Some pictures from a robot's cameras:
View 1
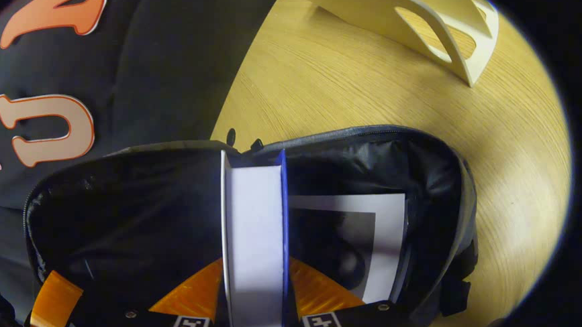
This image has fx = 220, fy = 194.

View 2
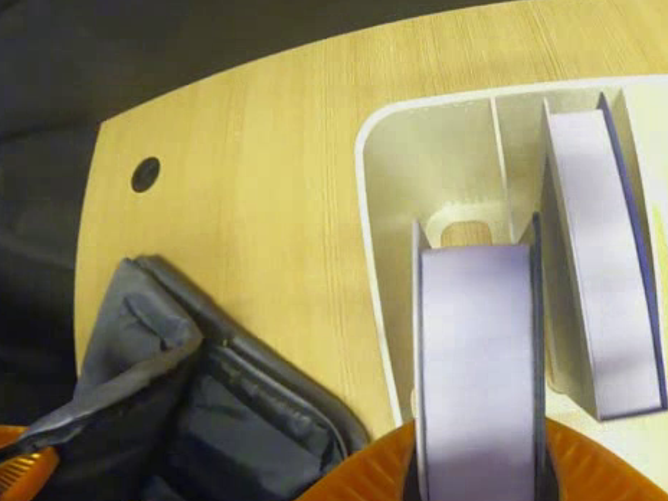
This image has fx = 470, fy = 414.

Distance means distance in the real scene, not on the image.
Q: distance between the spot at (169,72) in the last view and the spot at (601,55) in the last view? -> I get 56.4 cm.
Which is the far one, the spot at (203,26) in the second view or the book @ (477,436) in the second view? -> It would be the spot at (203,26) in the second view.
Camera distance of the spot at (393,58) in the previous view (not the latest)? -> It's about 20.1 cm away.
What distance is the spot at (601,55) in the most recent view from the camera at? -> Approximately 39.5 cm.
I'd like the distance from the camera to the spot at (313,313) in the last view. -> I'd say 45.9 cm.
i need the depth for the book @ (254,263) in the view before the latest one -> About 10.5 cm.
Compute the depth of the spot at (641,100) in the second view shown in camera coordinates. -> 22.8 cm or so.
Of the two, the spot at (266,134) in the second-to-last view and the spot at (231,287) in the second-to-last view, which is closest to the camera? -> Pretty sure it's the spot at (231,287) in the second-to-last view.
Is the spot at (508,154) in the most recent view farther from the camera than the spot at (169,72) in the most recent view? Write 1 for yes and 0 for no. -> 0
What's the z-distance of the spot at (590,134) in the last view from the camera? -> 17.8 cm from the camera.
